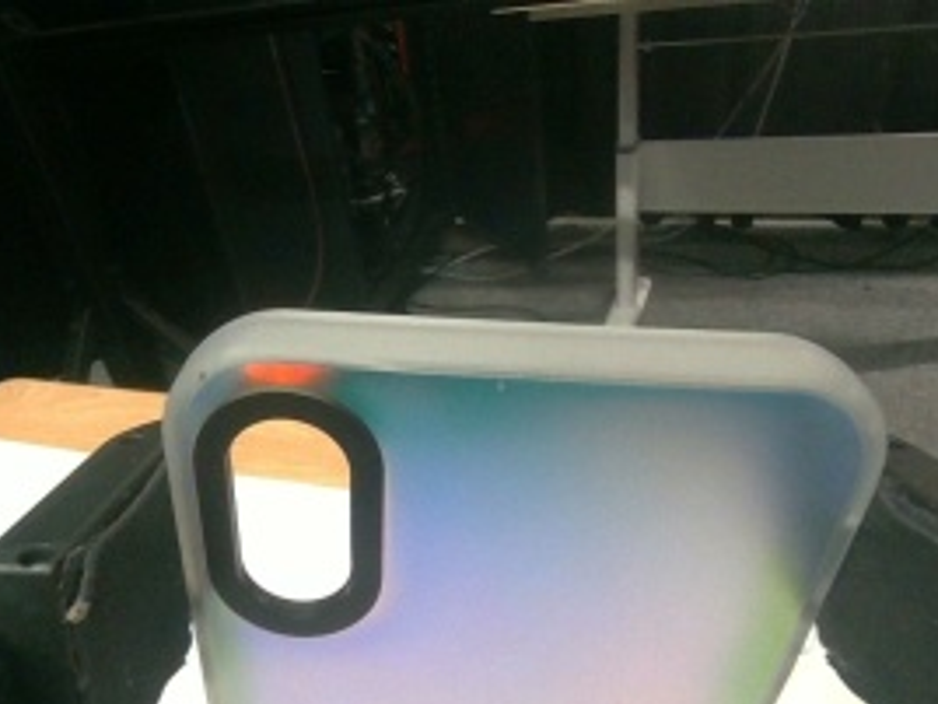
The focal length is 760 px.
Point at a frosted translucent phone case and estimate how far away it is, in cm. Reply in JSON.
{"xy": [614, 478], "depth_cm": 6.9}
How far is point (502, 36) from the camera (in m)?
1.566
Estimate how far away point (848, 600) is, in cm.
8.4
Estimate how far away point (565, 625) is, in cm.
7.8
